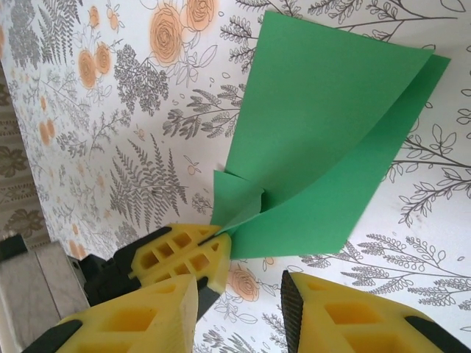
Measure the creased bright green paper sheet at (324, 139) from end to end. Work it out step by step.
True size ~ 12.8 cm
Edges: (289, 254), (357, 35)
Apparent size = sqrt((357 - 289)**2 + (254 - 35)**2) = 229 px
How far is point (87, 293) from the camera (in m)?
0.160
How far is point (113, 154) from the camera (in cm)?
31.6
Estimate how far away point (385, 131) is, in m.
0.132
